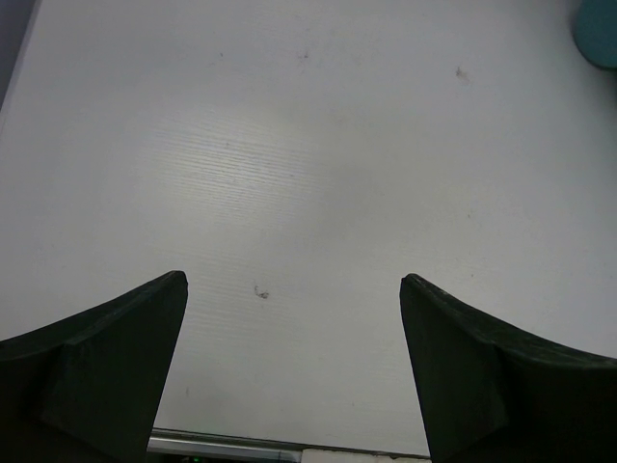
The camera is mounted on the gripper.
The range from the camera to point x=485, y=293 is 0.42 meters.
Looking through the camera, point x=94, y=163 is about 0.38 meters away.
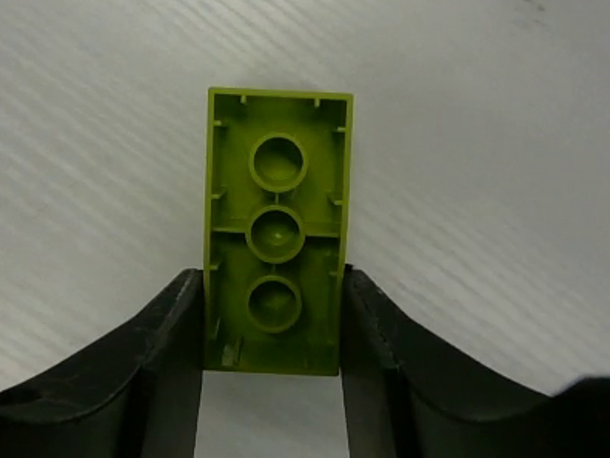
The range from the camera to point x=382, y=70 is 0.16 meters.
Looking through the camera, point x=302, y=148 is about 0.13 meters away.
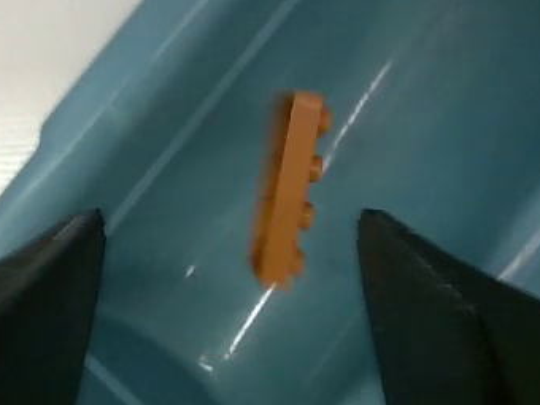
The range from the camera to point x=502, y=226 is 0.22 meters.
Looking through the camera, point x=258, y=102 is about 0.24 meters away.
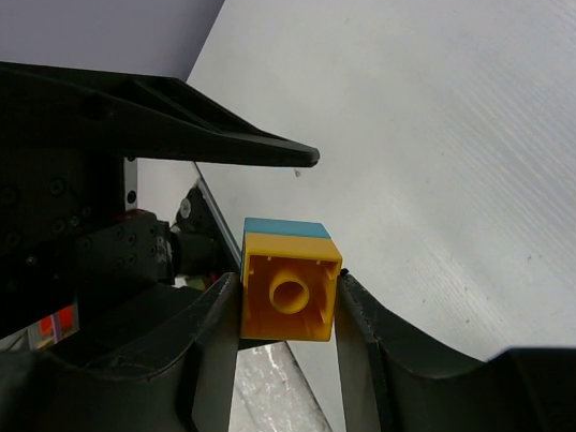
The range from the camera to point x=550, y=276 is 0.29 meters.
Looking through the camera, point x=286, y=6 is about 0.49 meters away.
